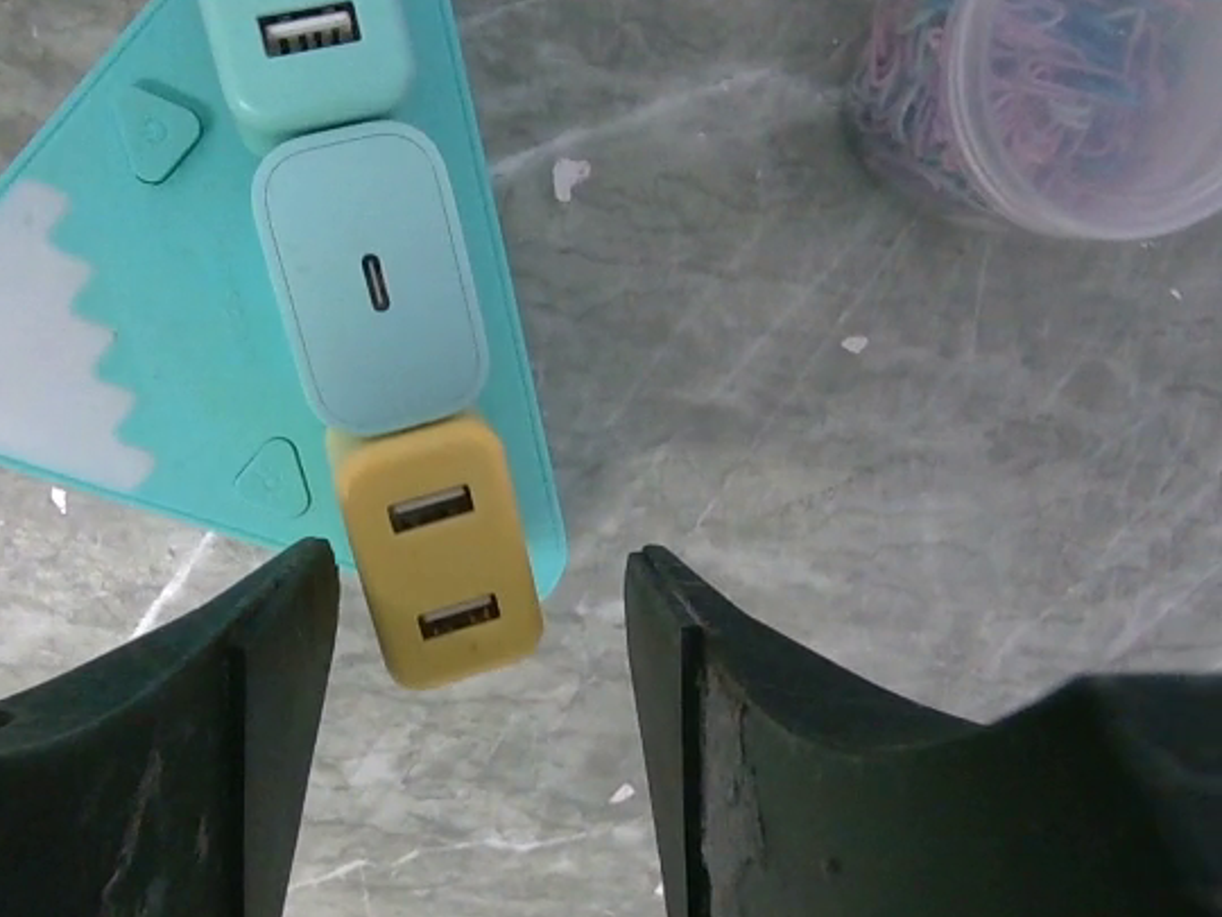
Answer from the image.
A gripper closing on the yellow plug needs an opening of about one inch.
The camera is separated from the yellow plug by five inches.
